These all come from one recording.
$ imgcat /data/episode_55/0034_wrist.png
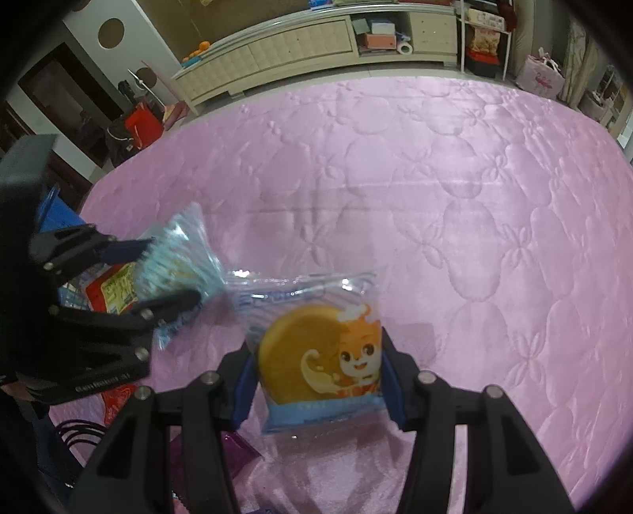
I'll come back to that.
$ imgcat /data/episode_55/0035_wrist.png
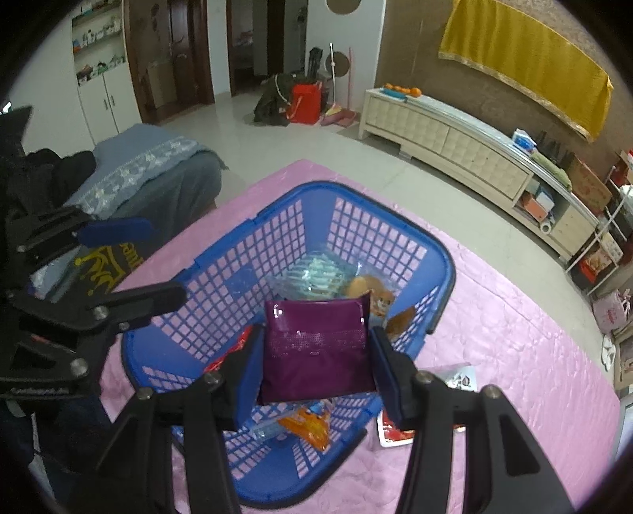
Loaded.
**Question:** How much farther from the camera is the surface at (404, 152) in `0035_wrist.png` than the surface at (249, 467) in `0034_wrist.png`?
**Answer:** 115.0cm

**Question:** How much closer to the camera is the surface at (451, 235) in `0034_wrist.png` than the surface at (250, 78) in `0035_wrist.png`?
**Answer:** 216.1cm

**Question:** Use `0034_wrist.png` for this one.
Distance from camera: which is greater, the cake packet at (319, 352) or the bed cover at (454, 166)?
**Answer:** The bed cover

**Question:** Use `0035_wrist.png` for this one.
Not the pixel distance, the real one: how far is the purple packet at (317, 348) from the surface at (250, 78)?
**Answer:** ~338.5cm

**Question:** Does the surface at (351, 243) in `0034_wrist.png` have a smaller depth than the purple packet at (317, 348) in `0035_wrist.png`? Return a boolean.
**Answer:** False

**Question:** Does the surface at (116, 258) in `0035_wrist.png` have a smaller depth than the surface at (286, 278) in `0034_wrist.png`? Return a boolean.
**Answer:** False

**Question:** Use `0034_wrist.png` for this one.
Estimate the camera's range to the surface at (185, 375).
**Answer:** ~13.8cm

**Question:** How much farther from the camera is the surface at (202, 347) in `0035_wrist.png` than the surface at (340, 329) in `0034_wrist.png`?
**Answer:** 13.7cm

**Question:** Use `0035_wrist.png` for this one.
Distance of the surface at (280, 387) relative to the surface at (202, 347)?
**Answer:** ~16.5cm

